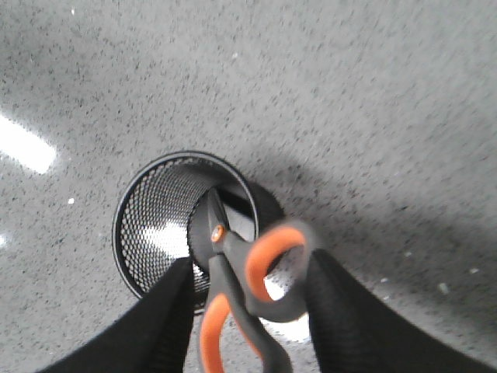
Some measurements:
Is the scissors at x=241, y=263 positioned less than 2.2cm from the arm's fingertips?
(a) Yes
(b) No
(b)
